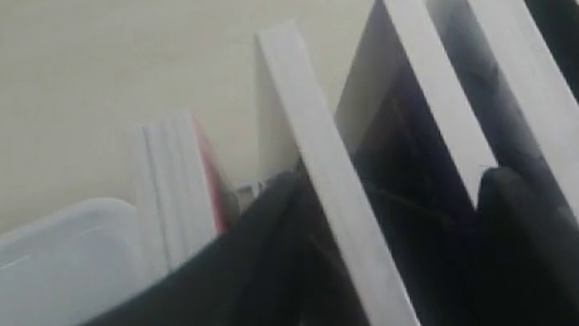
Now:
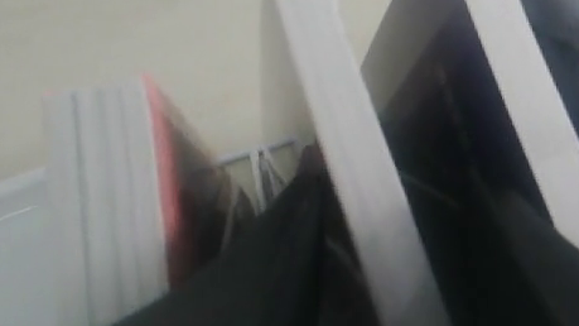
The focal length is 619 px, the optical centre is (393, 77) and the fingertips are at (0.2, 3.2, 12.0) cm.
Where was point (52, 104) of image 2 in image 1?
[130, 135]
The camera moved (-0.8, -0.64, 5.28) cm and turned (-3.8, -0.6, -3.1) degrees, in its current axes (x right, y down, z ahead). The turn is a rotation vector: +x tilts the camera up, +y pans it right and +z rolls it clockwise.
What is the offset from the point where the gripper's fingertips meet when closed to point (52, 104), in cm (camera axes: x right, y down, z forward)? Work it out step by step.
Same point in image 1: (130, 135)
Lens distortion: small
Corrected for the turn = (130, 135) rotated by (3.8, 0.6, 3.1) degrees = (137, 80)
Parallax in x = 137 - 52 = 85 px
Pixels from centre = 137 - 393 = -256 px
Depth = (focal length * move right - pixels from centre * move ahead) / parallax = (619 * (-0.8) - (-256) * 5.28) / 85 = (-495.2 - (-1351.68)) / 85 = 856.48 / 85 = 10.1 cm
Right of the camera = (x - centre x) * depth / focal length = (52 - 393) * 10.1 / 619 = -5.6 cm
Down from the camera = (y - centre y) * depth / focal length = (104 - 77) * 10.1 / 619 = 0.4 cm
From the fingertips = (right, down, depth) - fingertips = (-5.6, 0.4, 10.1) - (0.2, 3.2, 12.0) = (-5.8, -2.8, -1.9) cm
Would closing now pinch that exact spot? no
